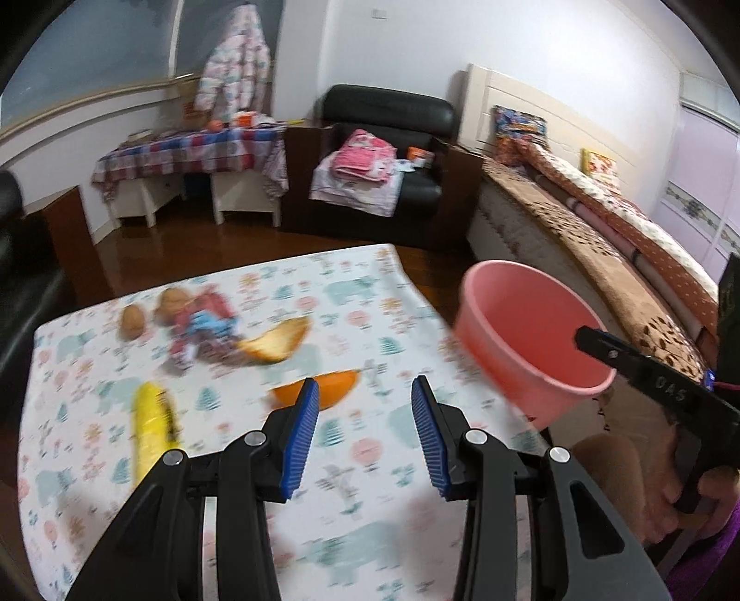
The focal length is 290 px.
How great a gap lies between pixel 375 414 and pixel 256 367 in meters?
0.110

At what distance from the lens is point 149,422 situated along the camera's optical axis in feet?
0.488

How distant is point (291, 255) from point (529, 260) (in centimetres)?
98.1

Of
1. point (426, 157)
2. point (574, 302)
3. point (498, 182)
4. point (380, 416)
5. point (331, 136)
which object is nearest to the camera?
point (380, 416)

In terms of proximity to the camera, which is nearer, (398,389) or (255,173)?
(398,389)

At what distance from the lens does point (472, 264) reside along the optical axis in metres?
1.362

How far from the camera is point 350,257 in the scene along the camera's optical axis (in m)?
0.366

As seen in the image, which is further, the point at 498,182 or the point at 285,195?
the point at 285,195

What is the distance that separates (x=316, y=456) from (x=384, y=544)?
82 mm

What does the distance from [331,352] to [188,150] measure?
1431 millimetres

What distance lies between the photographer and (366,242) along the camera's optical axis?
1.368 metres

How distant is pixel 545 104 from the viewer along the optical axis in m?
1.224

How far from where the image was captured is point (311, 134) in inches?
40.87

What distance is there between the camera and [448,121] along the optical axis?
1.393 m

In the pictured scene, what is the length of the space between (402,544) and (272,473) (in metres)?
0.143

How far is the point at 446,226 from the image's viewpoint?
129.2 centimetres

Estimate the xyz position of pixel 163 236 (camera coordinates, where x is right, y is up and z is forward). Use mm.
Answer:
(-1163, 443, 1284)

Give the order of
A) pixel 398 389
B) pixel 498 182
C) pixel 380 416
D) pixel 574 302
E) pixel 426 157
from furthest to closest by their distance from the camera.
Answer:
pixel 426 157, pixel 498 182, pixel 574 302, pixel 398 389, pixel 380 416

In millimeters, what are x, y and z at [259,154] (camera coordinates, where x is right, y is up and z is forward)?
(-505, 746, 1119)

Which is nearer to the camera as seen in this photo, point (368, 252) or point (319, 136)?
point (368, 252)

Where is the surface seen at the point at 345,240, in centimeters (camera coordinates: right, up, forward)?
(-10.9, 36.0, 136.9)

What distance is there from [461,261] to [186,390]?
1.372 meters

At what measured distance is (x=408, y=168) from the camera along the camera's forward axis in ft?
4.066
